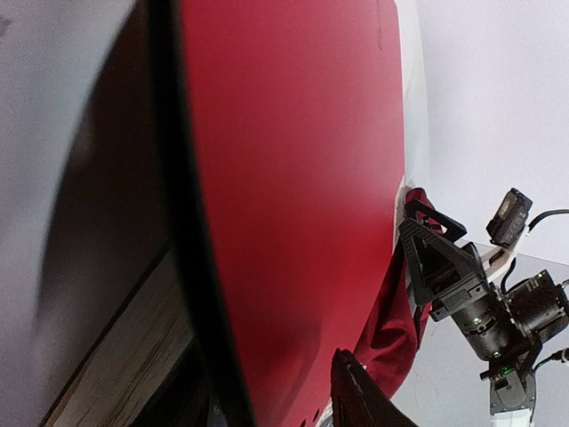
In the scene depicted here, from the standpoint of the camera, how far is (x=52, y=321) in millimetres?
66

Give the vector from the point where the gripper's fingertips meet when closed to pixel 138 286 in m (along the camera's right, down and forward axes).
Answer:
(-0.045, -0.026, -0.005)

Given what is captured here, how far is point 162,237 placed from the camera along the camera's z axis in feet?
0.309

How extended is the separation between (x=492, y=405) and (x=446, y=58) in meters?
0.523

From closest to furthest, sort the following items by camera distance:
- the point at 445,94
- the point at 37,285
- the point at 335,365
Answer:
the point at 37,285
the point at 335,365
the point at 445,94

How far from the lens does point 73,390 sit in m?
0.070

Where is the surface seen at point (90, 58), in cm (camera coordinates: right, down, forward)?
(-4.9, -3.9, 6.2)

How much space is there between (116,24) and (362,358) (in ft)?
1.191

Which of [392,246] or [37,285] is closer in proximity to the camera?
[37,285]

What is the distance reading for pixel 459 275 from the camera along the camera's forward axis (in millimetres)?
241

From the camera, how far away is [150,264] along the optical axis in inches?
3.62

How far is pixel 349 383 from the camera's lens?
7.1 centimetres

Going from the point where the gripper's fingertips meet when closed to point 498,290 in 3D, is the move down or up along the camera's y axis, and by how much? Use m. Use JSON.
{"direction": "down", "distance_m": 0.035}

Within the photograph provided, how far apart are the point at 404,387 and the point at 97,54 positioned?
2.982 ft

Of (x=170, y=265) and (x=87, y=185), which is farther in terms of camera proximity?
(x=170, y=265)

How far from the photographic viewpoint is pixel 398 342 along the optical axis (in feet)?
1.035

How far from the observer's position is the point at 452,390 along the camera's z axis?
618 millimetres

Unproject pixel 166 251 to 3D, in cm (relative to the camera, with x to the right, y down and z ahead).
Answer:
(-3.7, 1.5, 9.7)

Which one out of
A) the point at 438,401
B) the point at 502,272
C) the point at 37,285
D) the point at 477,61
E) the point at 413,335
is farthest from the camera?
the point at 438,401

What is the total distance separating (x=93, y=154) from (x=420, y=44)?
1.519 feet

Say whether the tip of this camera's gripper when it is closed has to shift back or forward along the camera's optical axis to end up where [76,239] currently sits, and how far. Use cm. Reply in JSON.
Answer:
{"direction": "back", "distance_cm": 2.4}

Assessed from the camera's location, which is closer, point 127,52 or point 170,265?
point 127,52

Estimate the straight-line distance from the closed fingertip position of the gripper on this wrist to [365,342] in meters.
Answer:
0.260

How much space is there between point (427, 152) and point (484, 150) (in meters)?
0.140

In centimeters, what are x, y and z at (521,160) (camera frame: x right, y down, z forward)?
(52.0, -10.0, 49.3)

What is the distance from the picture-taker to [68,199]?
67 millimetres
